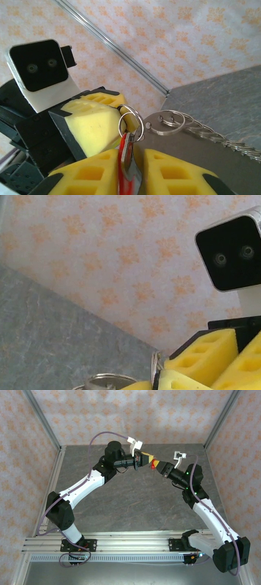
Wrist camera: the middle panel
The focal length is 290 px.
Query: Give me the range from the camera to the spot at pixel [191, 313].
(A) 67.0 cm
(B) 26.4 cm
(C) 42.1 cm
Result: (A)
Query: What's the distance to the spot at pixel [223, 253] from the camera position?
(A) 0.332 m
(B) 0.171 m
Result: (B)
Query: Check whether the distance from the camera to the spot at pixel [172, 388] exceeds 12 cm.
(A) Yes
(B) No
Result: (B)
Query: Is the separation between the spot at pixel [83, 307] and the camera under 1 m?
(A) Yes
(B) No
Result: (A)
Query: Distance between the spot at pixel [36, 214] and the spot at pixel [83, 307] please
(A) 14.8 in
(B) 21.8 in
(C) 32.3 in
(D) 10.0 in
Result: (D)
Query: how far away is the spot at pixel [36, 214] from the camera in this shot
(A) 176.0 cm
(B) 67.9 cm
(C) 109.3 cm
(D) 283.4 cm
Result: (B)
